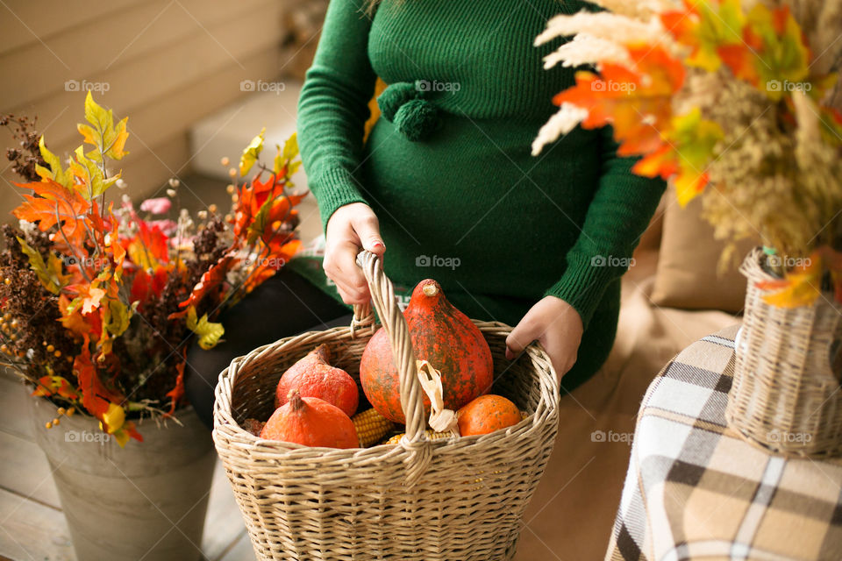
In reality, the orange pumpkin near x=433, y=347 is 16 centimeters wide.
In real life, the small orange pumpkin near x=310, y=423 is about 10 centimeters long.
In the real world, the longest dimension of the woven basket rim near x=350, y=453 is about 37 centimeters.
